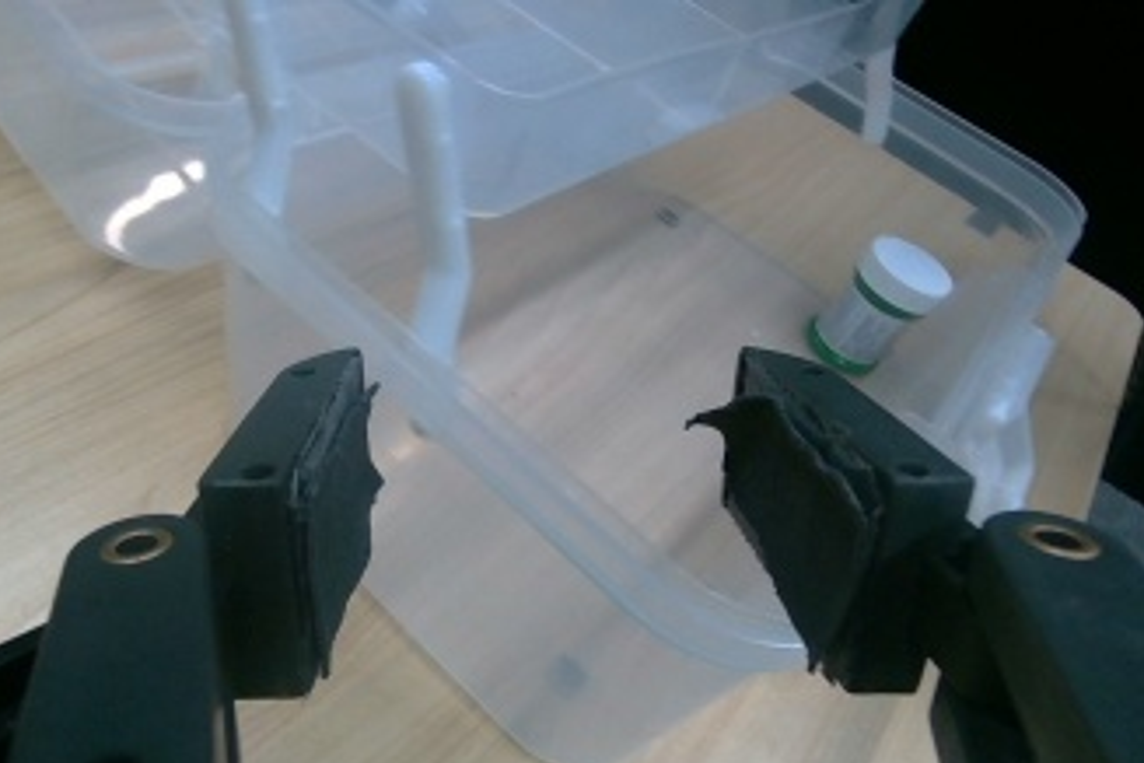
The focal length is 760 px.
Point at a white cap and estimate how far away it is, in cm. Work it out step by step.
Pixel: (900, 271)
Endpoints: (872, 243), (932, 302)
Apparent size = sqrt((932 - 872)^2 + (302 - 243)^2) = 84 px
Real size: about 3.8 cm
Depth = focal length * real size / apparent size = 760 * 3.8 / 84 = 34.4 cm
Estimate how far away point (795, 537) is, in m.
0.092
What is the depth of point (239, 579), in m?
0.079
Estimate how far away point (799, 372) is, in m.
0.102
